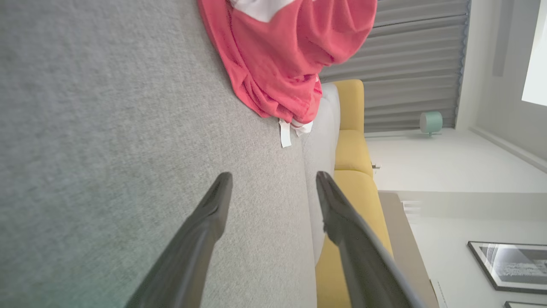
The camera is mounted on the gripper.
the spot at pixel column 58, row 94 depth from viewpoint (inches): 2.9
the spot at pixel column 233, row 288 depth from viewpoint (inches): 6.6
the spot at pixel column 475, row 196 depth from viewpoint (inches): 66.6
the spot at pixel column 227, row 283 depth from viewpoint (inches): 6.3
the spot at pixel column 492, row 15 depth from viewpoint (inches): 97.3
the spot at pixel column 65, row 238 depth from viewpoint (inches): 3.0
